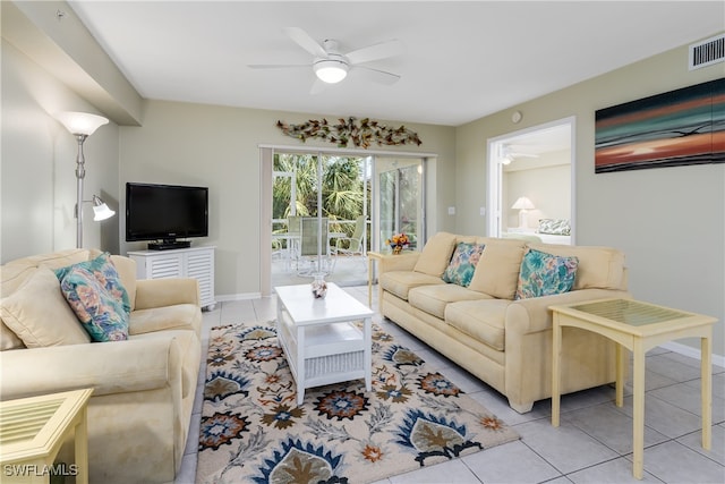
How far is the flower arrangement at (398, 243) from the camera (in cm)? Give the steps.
Opposite edges: (389, 246), (409, 239)
Real span ~ 24.6 cm
Span in pixels = sqrt((409 - 389)**2 + (246 - 239)**2) = 21 px
Focal length ~ 370 px
Depth = focal length * real span / span in pixels = 370 * 24.6 / 21 = 433.4 cm
